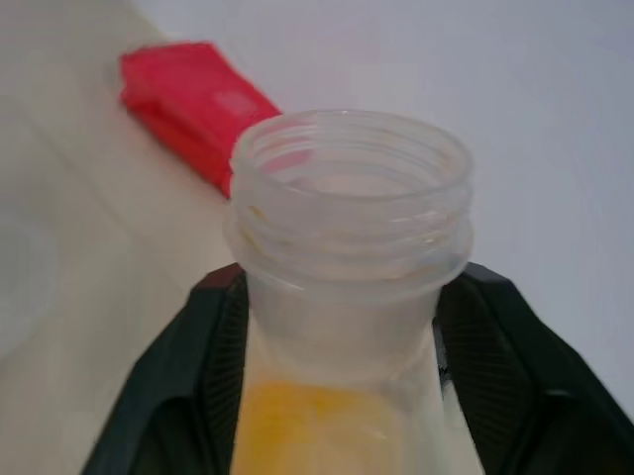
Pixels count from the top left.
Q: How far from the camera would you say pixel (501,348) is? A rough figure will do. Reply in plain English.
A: That's 6 cm.
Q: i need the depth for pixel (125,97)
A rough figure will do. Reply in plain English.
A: Maybe 48 cm.
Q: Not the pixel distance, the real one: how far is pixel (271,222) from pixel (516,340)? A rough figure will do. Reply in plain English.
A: Close to 5 cm.
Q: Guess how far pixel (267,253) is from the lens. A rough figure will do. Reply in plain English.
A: Maybe 8 cm.
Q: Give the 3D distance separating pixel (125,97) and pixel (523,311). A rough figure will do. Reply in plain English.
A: ~53 cm
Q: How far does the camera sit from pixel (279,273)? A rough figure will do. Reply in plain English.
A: I'd say 8 cm.
